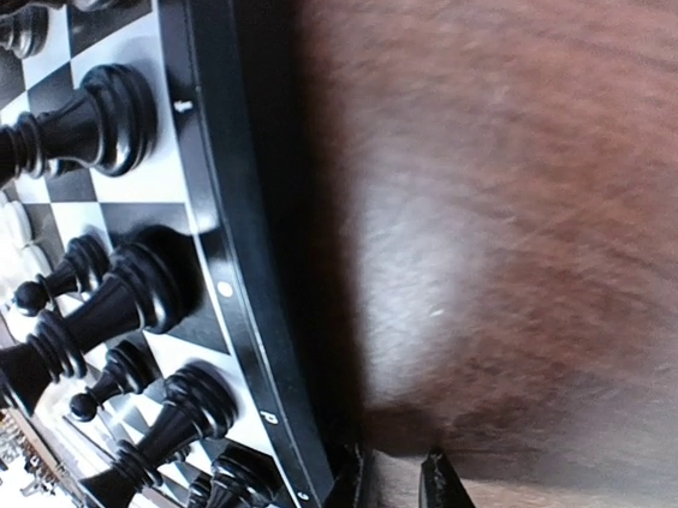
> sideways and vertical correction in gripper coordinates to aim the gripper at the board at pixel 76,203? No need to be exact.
7 cm left and 7 cm up.
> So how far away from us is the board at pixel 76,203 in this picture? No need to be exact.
7 cm.
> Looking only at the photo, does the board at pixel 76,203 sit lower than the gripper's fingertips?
No.
